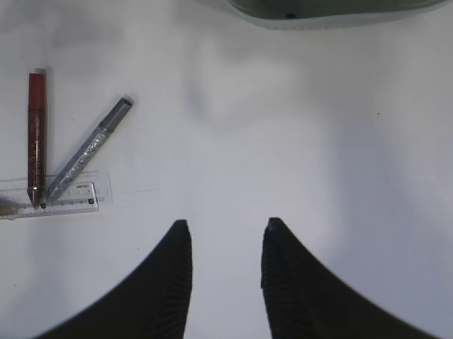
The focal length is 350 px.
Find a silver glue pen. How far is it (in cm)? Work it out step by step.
Pixel: (102, 132)
Edge pixels: (47, 201), (129, 100)
Span in the image = √((129 − 47)² + (201 − 100)²) = 130 px
Actual span ≈ 12.8 cm
Depth = focal length × actual span / span in the image = 350 × 12.8 / 130 = 34.5 cm
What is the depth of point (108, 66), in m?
0.316
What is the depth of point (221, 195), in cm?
31.8
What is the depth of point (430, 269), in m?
0.297
